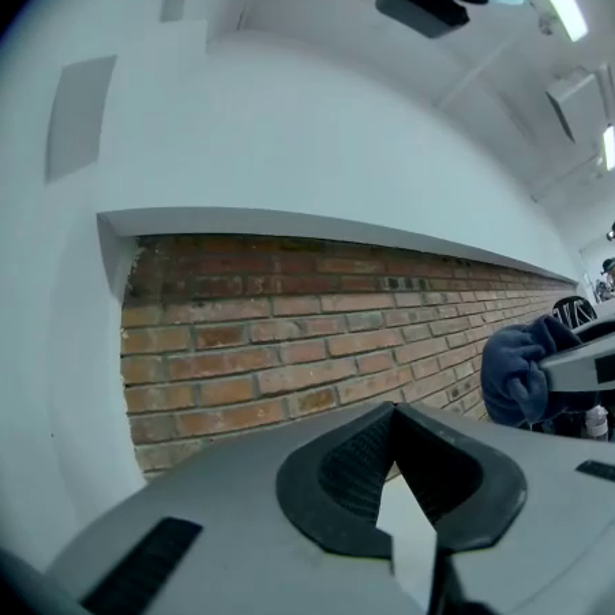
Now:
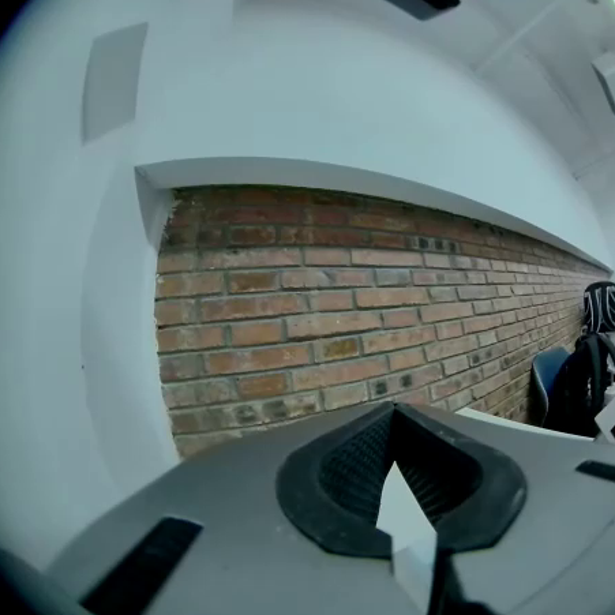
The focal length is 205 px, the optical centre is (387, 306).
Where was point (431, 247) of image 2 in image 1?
[401, 286]
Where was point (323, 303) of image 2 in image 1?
[295, 355]
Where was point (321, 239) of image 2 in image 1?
[289, 287]
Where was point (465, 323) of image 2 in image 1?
[441, 359]
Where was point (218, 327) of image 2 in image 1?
[187, 386]
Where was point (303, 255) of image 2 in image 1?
[271, 306]
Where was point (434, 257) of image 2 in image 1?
[404, 296]
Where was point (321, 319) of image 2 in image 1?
[293, 372]
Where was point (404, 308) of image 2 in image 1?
[378, 352]
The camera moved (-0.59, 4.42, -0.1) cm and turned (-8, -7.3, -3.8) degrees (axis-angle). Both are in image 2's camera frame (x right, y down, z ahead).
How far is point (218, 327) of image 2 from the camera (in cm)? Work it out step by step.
Match in image 1: (187, 386)
Lens distortion: too large to triangulate
Estimated depth ~ 37.2 cm
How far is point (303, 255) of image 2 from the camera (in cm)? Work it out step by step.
Match in image 1: (271, 306)
Lens distortion: too large to triangulate
Estimated depth ~ 48.3 cm
